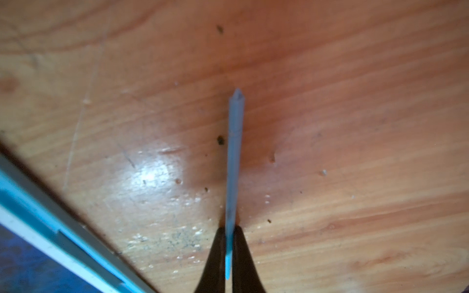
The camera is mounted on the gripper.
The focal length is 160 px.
Using the camera on the wrist, should the hand be nudged up or down to point right at the stylus at pixel (234, 152)? Tell me briefly. Up from the camera's view.
